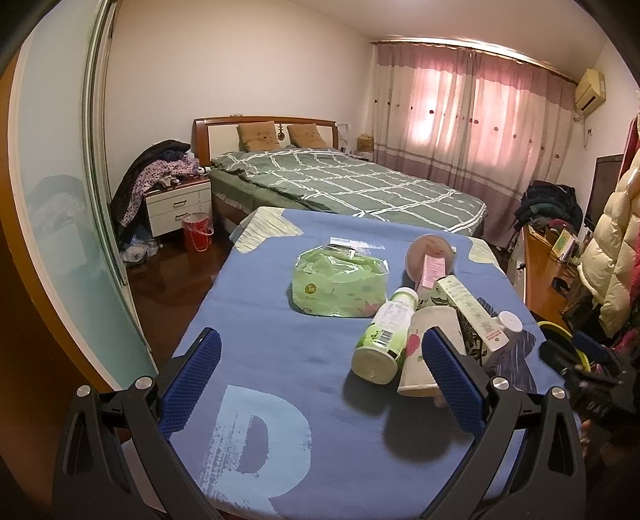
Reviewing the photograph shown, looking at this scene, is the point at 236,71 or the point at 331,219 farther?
the point at 236,71

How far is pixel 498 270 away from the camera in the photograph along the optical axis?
1.576 ft

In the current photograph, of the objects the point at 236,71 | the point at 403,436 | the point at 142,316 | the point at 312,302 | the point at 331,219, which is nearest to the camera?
the point at 403,436

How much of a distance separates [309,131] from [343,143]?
845 mm

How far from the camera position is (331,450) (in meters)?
0.18

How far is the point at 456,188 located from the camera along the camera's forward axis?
2.72 m

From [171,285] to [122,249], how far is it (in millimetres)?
652

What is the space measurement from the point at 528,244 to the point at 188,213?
261.1cm

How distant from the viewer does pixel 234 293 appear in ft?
1.15

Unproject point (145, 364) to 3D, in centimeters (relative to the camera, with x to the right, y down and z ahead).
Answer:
(-66.9, 39.3, 73.1)

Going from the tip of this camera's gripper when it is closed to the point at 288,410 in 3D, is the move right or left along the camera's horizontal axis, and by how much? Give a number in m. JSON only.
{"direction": "left", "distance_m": 0.029}

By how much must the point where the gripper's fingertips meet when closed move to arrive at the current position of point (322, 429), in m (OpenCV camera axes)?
(0.005, 0.124, 0.068)

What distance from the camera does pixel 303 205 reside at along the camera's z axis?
4.298 ft

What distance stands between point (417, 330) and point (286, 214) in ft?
1.40

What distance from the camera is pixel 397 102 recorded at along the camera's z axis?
9.308 feet

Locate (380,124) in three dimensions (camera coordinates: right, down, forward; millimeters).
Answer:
(937, -2073, 3160)

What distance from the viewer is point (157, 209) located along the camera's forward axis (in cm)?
159.8

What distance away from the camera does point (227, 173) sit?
1.88 m

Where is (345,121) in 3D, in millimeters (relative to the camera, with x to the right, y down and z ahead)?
(400, -2040, 3112)

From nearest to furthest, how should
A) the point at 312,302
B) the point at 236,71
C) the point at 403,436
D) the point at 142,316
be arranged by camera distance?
the point at 403,436, the point at 312,302, the point at 142,316, the point at 236,71

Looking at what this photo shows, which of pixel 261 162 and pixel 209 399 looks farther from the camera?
pixel 261 162

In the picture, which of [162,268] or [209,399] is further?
[162,268]

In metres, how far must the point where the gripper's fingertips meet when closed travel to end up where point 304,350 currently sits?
0.17

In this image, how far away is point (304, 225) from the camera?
55.2 cm

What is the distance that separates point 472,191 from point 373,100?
1973mm

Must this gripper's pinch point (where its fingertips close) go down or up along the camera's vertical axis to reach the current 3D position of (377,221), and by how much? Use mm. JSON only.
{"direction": "up", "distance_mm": 136}

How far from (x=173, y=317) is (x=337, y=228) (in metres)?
1.19
